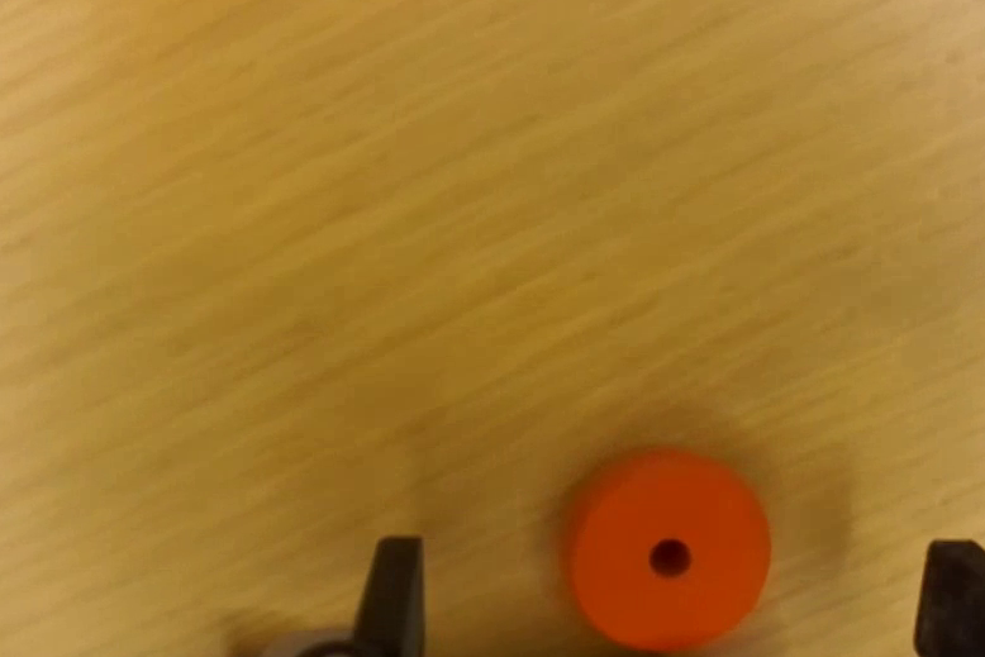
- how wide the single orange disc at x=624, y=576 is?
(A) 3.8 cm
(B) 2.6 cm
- (A)
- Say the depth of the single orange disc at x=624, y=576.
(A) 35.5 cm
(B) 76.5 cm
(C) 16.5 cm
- (C)
